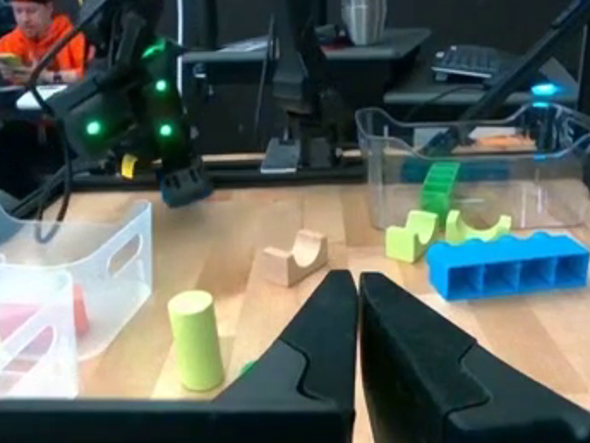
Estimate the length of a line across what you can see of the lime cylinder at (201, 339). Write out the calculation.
True span: about 2.8 cm
Edges: (175, 344), (217, 337)
Span in the image = sqrt((217 - 175)^2 + (344 - 337)^2) = 43 px
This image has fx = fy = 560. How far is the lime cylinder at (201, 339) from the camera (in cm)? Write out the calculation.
Distance from the camera = focal length * true span / span in the image = 560 * 2.8 / 43 = 36.5 cm
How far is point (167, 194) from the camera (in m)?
0.620
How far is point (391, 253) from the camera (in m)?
0.550
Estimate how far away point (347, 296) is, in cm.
9.1
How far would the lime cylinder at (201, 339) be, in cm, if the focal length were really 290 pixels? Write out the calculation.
Distance from the camera = focal length * true span / span in the image = 290 * 2.8 / 43 = 18.9 cm
